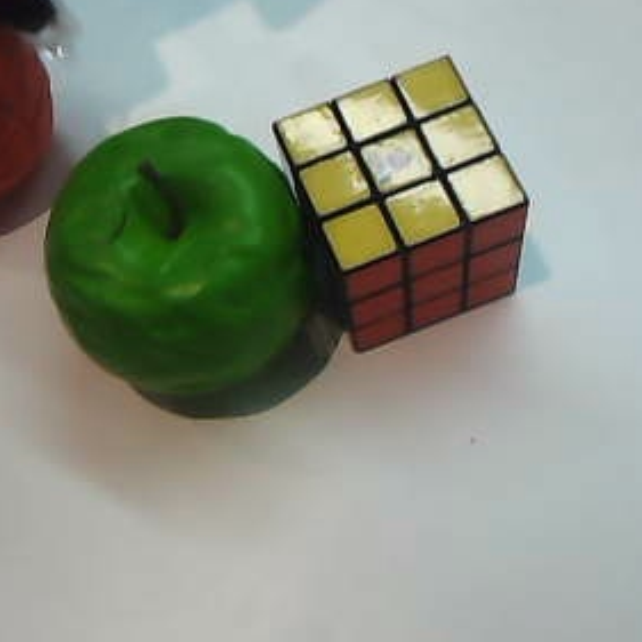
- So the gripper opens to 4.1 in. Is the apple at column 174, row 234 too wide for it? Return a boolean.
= false
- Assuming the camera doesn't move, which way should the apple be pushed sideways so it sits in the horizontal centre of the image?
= right
